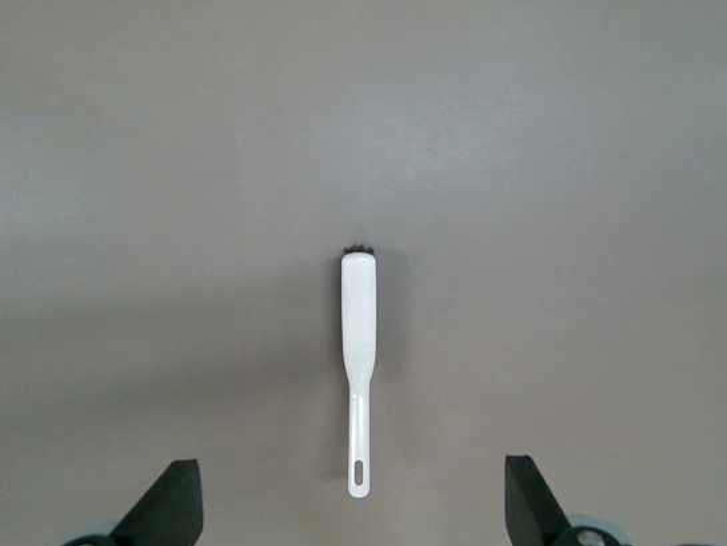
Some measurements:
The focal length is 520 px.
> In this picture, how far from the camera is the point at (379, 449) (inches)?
About 26.1 in.
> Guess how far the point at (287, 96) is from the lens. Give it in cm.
It's about 59.2 cm away.
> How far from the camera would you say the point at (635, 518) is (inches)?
Roughly 27.1 in from the viewpoint.
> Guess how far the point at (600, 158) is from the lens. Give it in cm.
I'd say 61.0 cm.
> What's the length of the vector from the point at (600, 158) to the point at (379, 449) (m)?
Just about 0.456 m.
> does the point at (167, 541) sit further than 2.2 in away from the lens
Yep.
